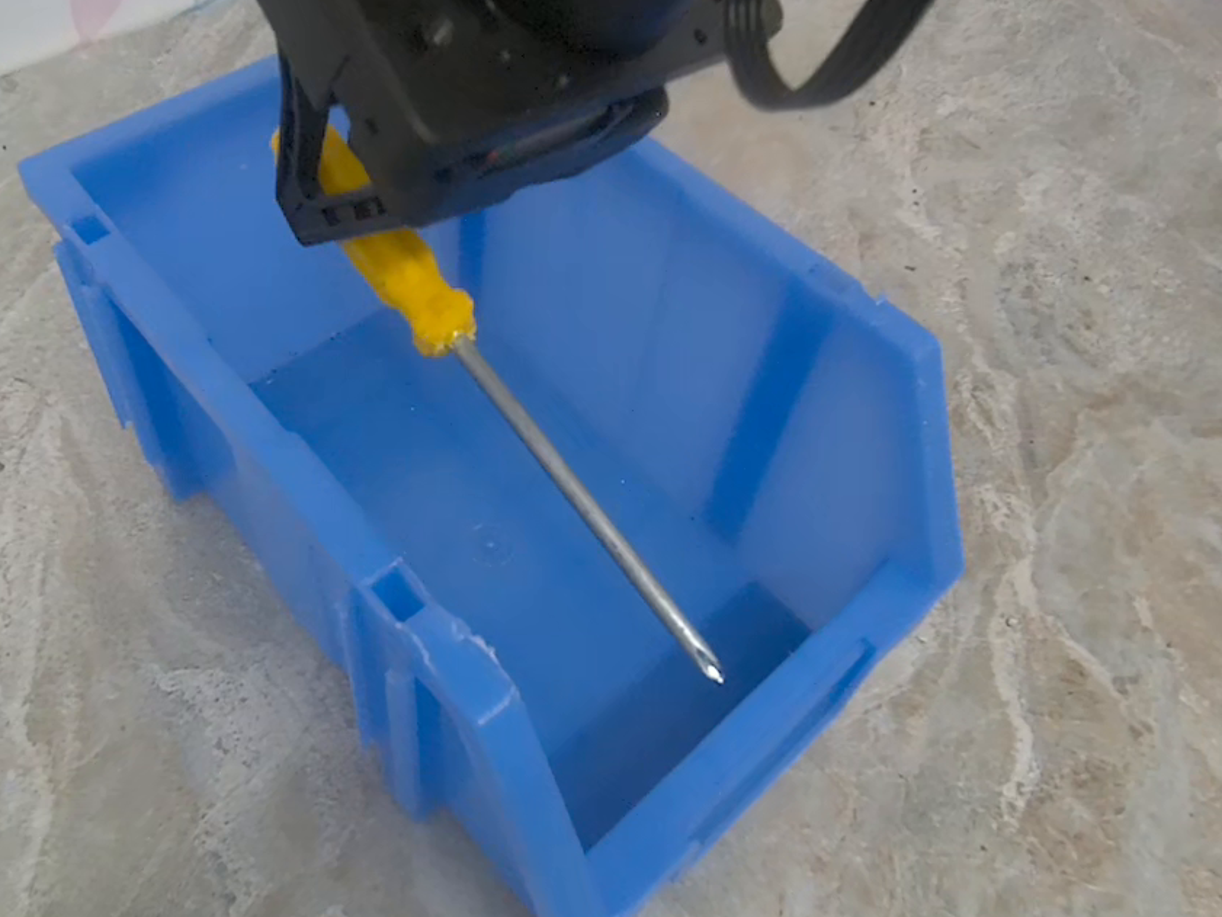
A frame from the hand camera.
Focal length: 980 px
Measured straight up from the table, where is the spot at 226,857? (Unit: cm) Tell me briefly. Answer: Its height is 0.0 centimeters.
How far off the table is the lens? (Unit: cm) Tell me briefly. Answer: The camera is at 29.0 centimeters.
